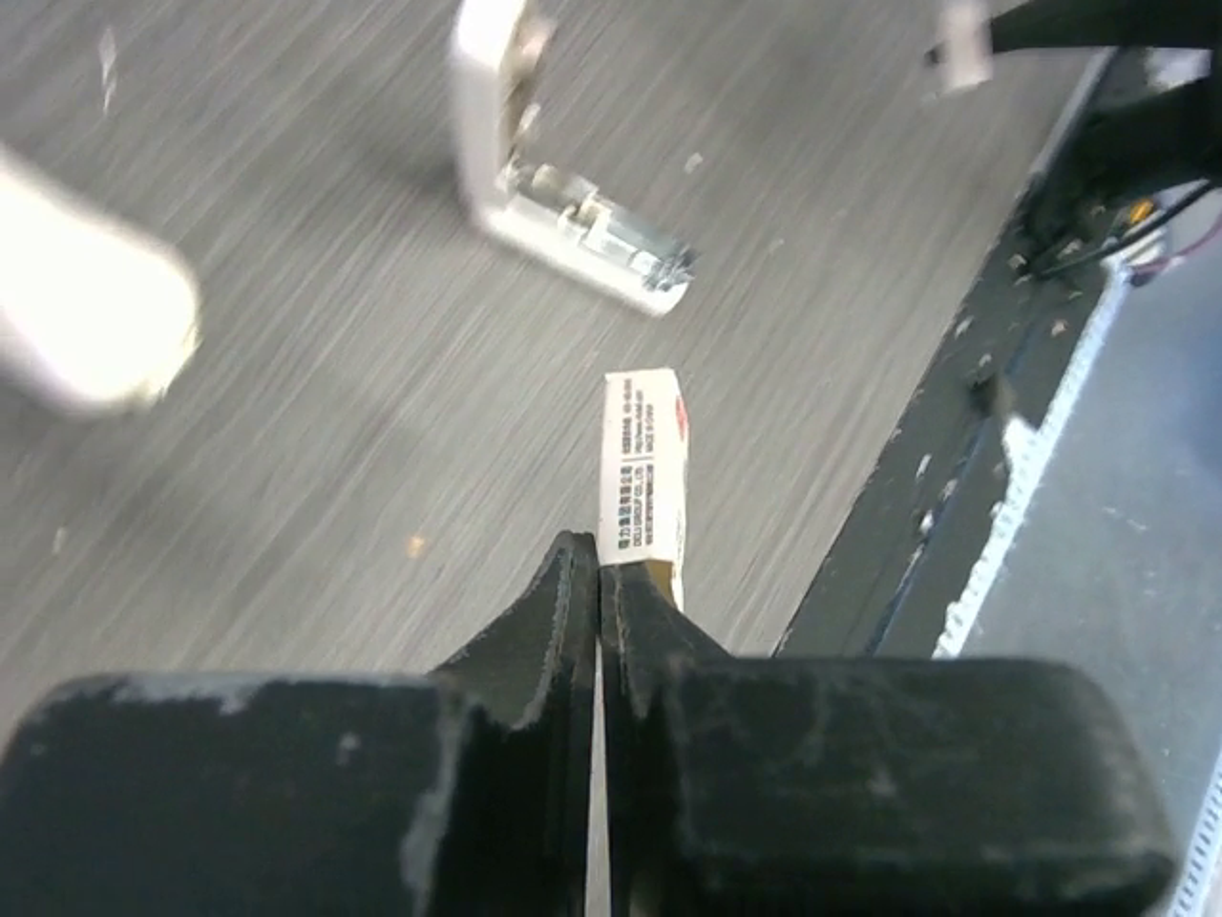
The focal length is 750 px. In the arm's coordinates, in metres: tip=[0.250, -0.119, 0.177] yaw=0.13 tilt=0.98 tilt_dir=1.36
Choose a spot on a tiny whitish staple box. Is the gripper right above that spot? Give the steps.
Tiny whitish staple box: pixel (642, 491)
Where the gripper would land: (410, 515)
Offset right in the picture ~ 0.002 m
Offset up in the picture ~ 0.013 m
Picture right, in the arm's axes = (cos(yaw), sin(yaw)) = (cos(0.13), sin(0.13)) = (0.992, 0.130)
Picture up, in the arm's axes = (-sin(yaw), cos(yaw)) = (-0.130, 0.992)
Move = offset right * picture right + offset up * picture up = 0.002 * (0.992, 0.130) + 0.013 * (-0.130, 0.992) = (0.000, 0.013) m
New position = tip + move = (0.250, -0.119) + (0.000, 0.013) = (0.250, -0.106) m
Distance to move = sqrt(0.000**2 + 0.013**2) = 0.013 m
Lined up (within 0.02 m)? 0.013 < 0.02, so yes
